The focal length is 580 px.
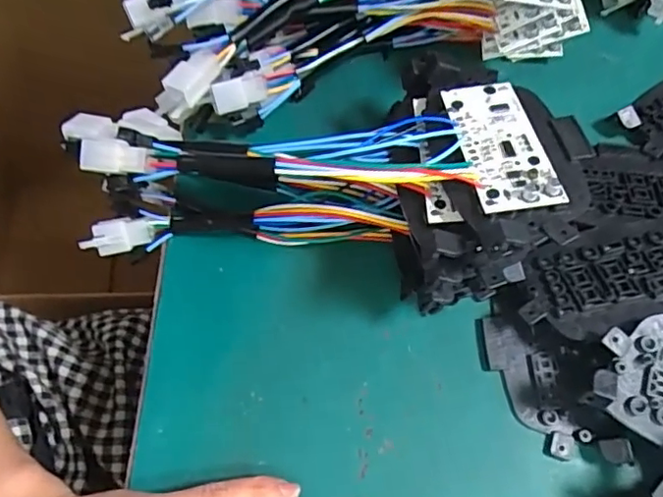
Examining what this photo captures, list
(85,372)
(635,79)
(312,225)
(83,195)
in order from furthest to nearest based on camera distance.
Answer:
1. (83,195)
2. (85,372)
3. (635,79)
4. (312,225)

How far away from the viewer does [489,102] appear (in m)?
0.285

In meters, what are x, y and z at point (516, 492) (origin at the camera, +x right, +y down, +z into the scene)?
(0.089, 0.117, 0.281)

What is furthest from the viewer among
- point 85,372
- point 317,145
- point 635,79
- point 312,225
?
point 85,372

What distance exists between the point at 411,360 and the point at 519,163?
0.116m

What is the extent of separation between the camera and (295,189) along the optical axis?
0.321 meters

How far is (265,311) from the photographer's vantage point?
1.024ft

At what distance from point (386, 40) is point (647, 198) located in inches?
7.24

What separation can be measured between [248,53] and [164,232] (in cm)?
11.7

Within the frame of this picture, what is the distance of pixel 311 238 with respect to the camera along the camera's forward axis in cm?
32.8

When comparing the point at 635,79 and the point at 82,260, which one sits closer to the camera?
the point at 635,79

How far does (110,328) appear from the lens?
0.471 metres

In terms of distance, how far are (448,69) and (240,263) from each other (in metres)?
0.151

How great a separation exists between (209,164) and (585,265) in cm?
19.9

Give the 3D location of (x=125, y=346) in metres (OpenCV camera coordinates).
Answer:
(-0.160, 0.076, 0.454)

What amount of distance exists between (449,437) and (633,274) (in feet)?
0.409

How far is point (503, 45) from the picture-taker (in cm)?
34.5

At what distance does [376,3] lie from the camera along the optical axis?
0.357 metres

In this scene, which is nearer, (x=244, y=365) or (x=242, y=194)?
(x=244, y=365)

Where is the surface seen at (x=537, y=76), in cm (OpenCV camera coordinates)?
(13.8, -11.6, 39.1)

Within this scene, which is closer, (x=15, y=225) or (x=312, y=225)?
(x=312, y=225)

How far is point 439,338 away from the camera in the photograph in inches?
12.20

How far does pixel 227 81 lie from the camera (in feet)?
1.110
